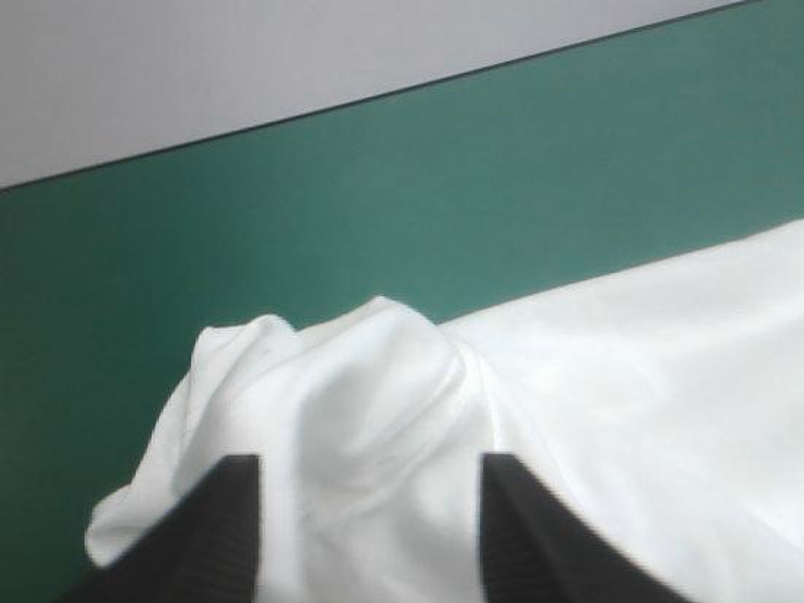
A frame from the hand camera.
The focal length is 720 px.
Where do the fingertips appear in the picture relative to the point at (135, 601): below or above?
above
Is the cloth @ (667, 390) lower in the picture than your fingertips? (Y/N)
N
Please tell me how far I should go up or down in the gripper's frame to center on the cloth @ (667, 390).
0.041 m down
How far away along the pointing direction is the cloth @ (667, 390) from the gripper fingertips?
~0.122 m
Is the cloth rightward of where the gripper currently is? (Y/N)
Y
